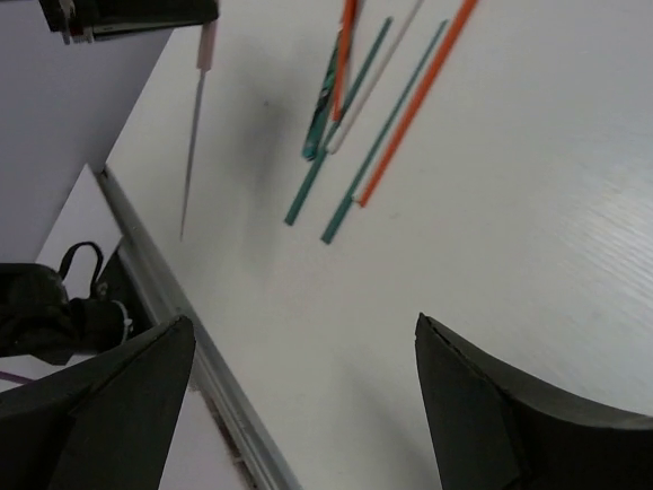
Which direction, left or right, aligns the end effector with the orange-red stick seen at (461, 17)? Right
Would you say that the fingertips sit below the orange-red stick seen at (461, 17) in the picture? Yes
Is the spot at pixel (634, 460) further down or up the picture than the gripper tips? Down
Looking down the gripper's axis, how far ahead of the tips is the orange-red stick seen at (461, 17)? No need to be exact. 10 inches
